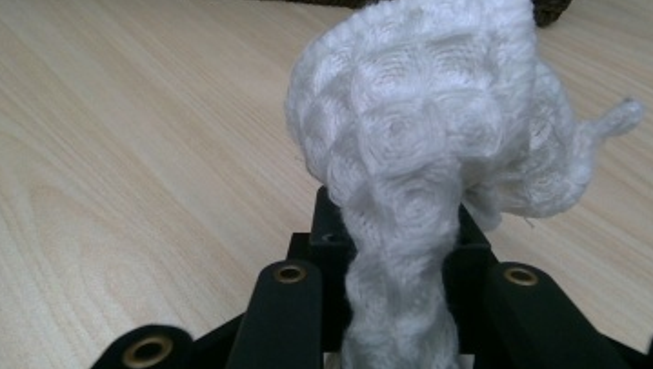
Question: Find the distance between the cloth at (x=422, y=137) and the camera.
Answer: 6.7 cm

Question: Find the distance between the point at (x=411, y=202) and the camera.
Answer: 6.9 cm

Question: Find the distance between the point at (x=402, y=315) and the camera.
Answer: 7.1 cm

